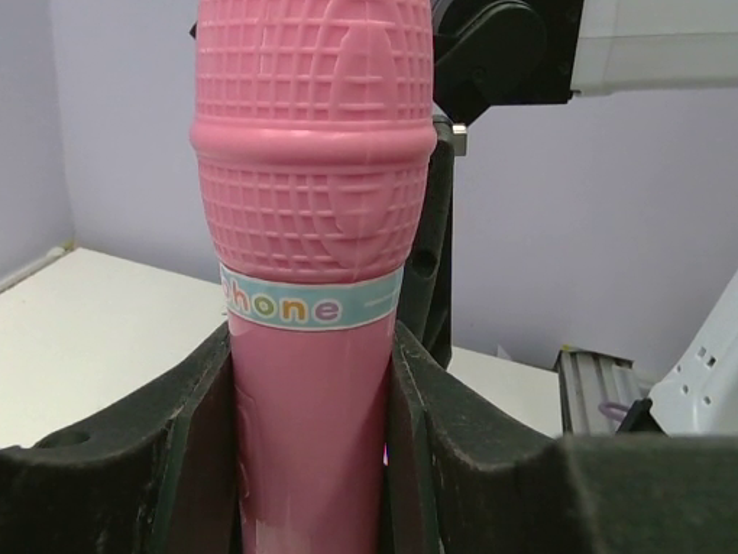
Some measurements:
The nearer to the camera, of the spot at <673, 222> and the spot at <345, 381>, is the spot at <345, 381>.
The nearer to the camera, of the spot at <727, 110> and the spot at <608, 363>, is the spot at <727, 110>.
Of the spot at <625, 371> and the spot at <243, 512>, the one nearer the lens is the spot at <243, 512>.
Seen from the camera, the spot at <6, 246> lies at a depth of 73.4 centimetres.
